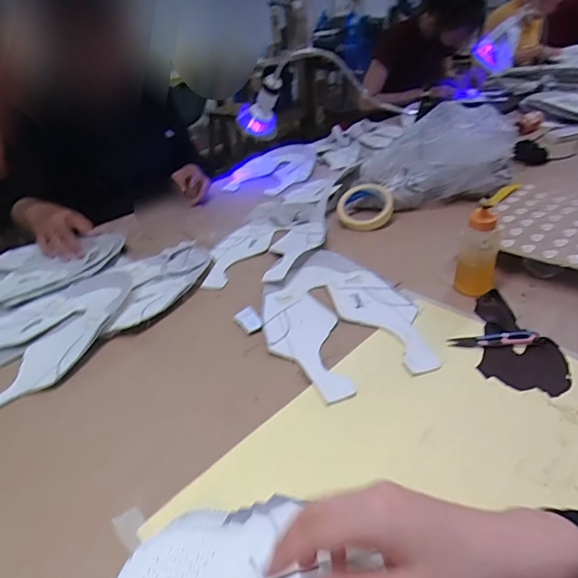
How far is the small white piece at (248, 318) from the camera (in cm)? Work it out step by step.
Opposite edges: (241, 310), (258, 331)
Actual span ≈ 3.6 cm
Apparent span = √((258 − 241)² + (331 − 310)²) = 27 px
Focal length ≈ 450 px
Distance = focal length × actual span / apparent span = 450 × 3.6 / 27 = 60.0 cm
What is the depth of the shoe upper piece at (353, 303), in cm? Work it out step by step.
Opposite edges: (270, 353), (406, 297)
Actual span ≈ 19.9 cm
Apparent span = √((406 − 270)² + (353 − 297)²) = 147 px
Distance = focal length × actual span / apparent span = 450 × 19.9 / 147 = 60.9 cm
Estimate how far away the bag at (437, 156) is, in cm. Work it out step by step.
Opposite edges: (394, 208), (510, 122)
Actual span ≈ 28.1 cm
Apparent span = √((510 − 394)² + (208 − 122)²) = 144 px
Distance = focal length × actual span / apparent span = 450 × 28.1 / 144 = 87.8 cm
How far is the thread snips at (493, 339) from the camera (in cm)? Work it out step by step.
Opposite edges: (447, 342), (539, 336)
Actual span ≈ 11.1 cm
Apparent span = √((539 − 447)² + (342 − 336)²) = 92 px
Distance = focal length × actual span / apparent span = 450 × 11.1 / 92 = 54.3 cm
